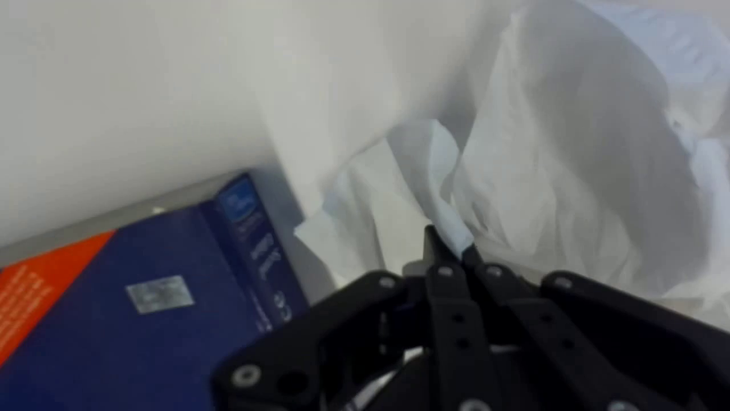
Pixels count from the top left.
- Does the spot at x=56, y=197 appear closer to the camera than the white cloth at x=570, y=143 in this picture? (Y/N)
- N.
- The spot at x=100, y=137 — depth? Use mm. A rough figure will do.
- Its depth is about 194 millimeters.
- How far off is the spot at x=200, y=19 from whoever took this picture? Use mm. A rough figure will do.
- Looks like 170 millimeters.
